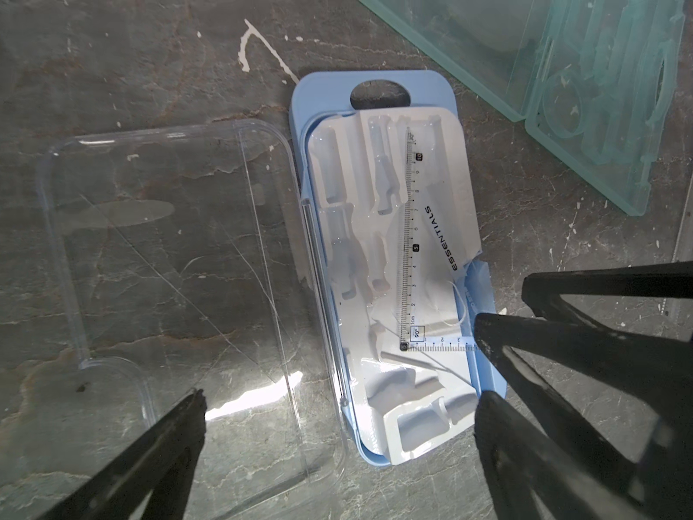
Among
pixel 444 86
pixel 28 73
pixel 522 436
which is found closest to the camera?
pixel 522 436

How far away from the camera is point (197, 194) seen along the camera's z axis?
139 millimetres

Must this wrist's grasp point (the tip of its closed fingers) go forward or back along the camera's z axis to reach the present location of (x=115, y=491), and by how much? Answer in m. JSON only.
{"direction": "back", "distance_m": 0.037}

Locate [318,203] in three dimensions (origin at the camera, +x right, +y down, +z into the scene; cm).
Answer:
(-1.4, -2.6, 14.4)

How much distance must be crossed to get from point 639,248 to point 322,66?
31.6 centimetres

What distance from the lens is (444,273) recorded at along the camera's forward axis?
17.2 cm

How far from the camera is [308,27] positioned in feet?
0.52

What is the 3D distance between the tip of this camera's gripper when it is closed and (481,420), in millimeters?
45

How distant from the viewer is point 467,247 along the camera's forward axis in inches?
6.98

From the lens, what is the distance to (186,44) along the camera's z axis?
136 mm

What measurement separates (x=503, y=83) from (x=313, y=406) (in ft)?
0.79

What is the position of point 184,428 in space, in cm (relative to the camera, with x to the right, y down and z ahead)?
(-4.6, 4.5, 8.3)

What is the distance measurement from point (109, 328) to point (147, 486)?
8.5 cm

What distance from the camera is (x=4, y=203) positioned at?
4.49 inches

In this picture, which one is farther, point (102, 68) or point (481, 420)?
point (102, 68)

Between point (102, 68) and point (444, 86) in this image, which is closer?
point (102, 68)

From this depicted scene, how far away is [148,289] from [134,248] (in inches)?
0.74

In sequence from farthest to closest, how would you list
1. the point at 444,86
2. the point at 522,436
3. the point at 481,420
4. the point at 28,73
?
the point at 444,86, the point at 28,73, the point at 481,420, the point at 522,436

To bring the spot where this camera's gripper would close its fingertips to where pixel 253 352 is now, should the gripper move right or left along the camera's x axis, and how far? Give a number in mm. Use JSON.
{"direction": "left", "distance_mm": 46}

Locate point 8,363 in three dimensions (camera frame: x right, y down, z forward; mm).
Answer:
(-137, 39, 116)

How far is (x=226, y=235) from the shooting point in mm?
144

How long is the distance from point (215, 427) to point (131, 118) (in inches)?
5.62

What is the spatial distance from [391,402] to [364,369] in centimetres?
2.2

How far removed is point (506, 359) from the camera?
13.7 cm

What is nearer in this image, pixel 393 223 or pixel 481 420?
pixel 481 420

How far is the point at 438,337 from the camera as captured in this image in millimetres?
174

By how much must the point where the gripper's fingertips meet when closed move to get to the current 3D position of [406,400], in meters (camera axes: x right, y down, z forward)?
(0.034, 0.025, 0.066)
